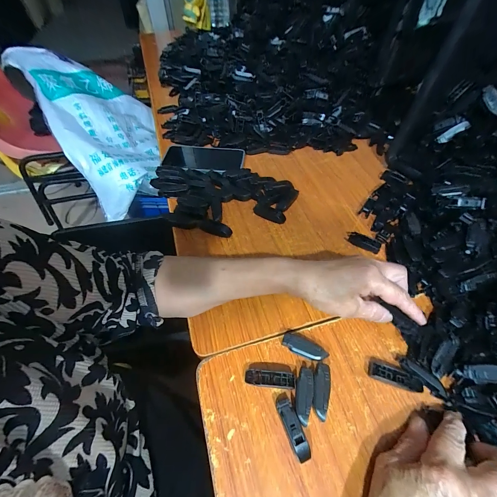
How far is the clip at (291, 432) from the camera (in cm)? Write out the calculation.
Opposite edges: (280, 394), (306, 461)
Physical size ≈ 7.5 cm
Size in the image = sqrt((306 - 280)^2 + (461 - 394)^2) = 72 px
Focal length ≈ 260 px
Distance = focal length * physical size / size in the image = 260 * 7.5 / 72 = 27.1 cm
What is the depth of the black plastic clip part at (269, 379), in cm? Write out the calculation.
Opposite edges: (244, 376), (295, 381)
Physical size ≈ 5.8 cm
Size in the image = sqrt((295 - 244)^2 + (381 - 376)^2) = 51 px
Distance = focal length * physical size / size in the image = 260 * 5.8 / 51 = 29.6 cm
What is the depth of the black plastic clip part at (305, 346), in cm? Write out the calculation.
Opposite edges: (283, 336), (327, 358)
Physical size ≈ 5.9 cm
Size in the image = sqrt((327 - 283)^2 + (358 - 336)^2) = 49 px
Distance = focal length * physical size / size in the image = 260 * 5.9 / 49 = 31.3 cm
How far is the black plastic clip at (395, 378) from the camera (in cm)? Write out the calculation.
Opposite edges: (367, 366), (423, 386)
Physical size ≈ 6.8 cm
Size in the image = sqrt((423 - 367)^2 + (386 - 366)^2) = 59 px
Distance = focal length * physical size / size in the image = 260 * 6.8 / 59 = 30.0 cm
